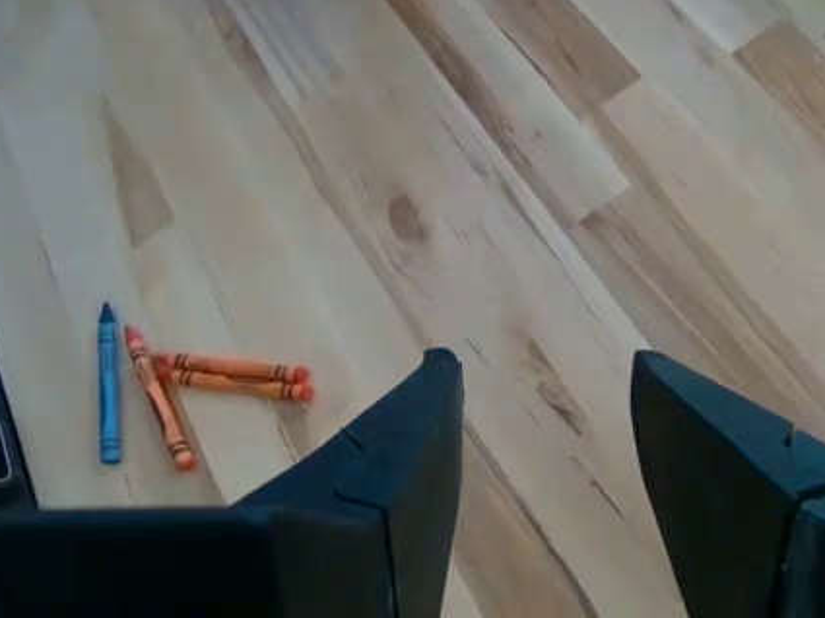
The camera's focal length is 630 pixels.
After going 30 centimeters forward, am I still short of the orange crayon seen at (202,381)?
=> no
In the left-right direction, how far is the blue crayon seen at (107,327) from the fingers in centimeters?
=> left 23.4
Which way, and how far, should the hand shift sideways to be centered on the orange crayon seen at (202,381) in centimeters?
=> left 16.8
Along the approach direction, how far is the orange-red crayon seen at (167,416) past the fingertips in centimeters? Number only.
=> 18.6
The gripper must shift which way to line up with the orange-red crayon seen at (167,416), left or right?
=> left
How far forward is the blue crayon seen at (107,327), measured from the fingertips along where the gripper points in centimeters? Number only.
=> 22.6
